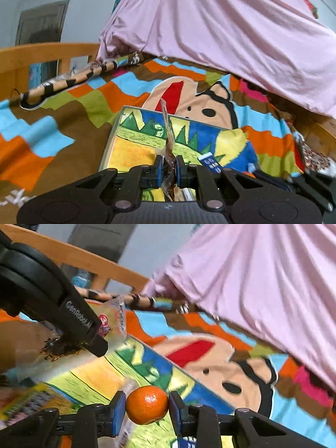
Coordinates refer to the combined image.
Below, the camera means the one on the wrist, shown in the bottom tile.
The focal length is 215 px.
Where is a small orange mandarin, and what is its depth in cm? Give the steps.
Pixel: (147, 404)
Edges: (142, 386), (151, 423)
Apparent size = sqrt((151 - 142)**2 + (423 - 386)**2) = 38 px
True size ~ 2.6 cm
Depth = focal length * true size / apparent size = 215 * 2.6 / 38 = 14.7 cm
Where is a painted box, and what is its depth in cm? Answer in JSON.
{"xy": [93, 380], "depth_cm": 34.8}
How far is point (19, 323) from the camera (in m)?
0.28
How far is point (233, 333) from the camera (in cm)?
58.1
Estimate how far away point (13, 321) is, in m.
0.28
